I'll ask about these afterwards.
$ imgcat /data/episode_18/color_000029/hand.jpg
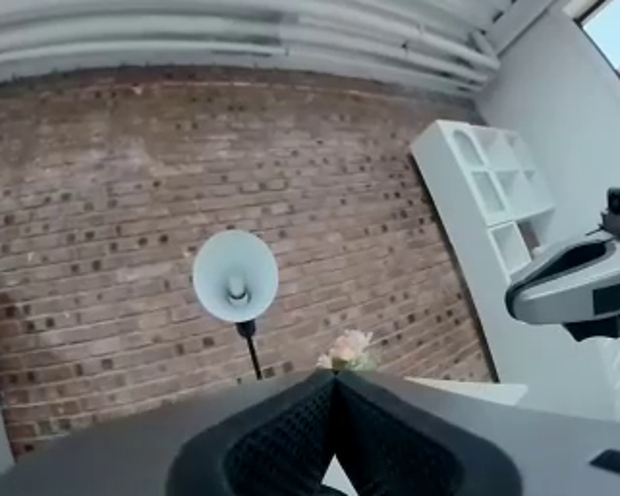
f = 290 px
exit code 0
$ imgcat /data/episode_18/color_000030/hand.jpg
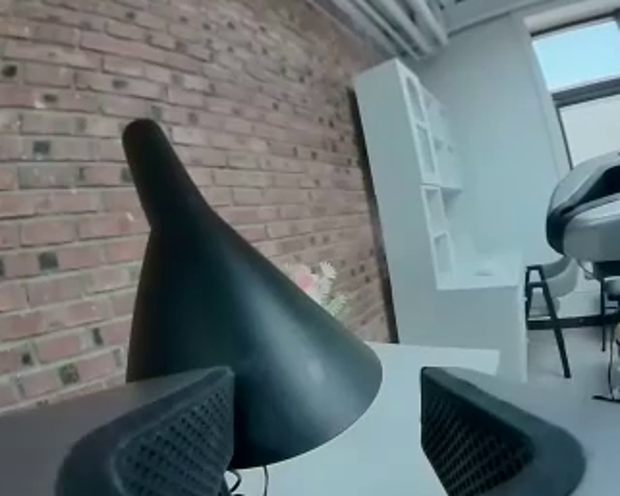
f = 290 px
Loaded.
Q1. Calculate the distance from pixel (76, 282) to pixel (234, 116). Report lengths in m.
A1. 0.67 m

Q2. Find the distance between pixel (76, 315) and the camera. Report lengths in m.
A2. 0.52 m

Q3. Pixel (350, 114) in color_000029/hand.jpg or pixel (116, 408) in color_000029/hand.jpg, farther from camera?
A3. pixel (350, 114) in color_000029/hand.jpg

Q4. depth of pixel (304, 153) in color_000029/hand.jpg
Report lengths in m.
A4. 1.45 m

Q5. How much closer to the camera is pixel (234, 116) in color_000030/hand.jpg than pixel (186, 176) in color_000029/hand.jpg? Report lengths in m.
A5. 0.29 m

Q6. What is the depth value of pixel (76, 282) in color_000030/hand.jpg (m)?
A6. 0.53 m

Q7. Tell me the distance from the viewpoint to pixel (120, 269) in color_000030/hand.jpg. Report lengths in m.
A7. 0.61 m

